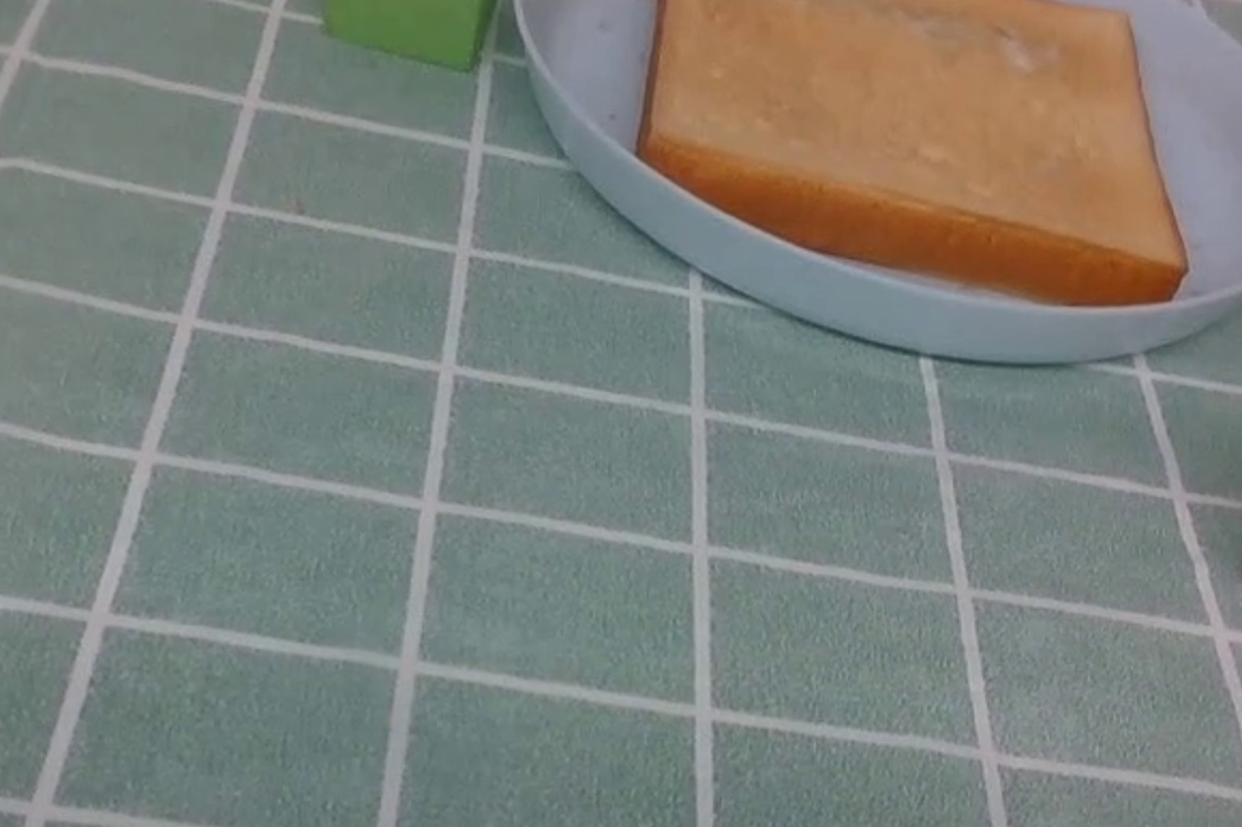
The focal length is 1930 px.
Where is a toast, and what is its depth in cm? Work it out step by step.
Pixel: (900, 116)
Opposite edges: (652, 57), (1163, 177)
Size in the image = √((1163 − 652)² + (177 − 57)²) = 525 px
Physical size ≈ 11.4 cm
Depth = focal length × physical size / size in the image = 1930 × 11.4 / 525 = 41.9 cm
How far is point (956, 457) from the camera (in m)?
0.370
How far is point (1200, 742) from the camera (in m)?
0.327
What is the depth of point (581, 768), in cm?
29.4
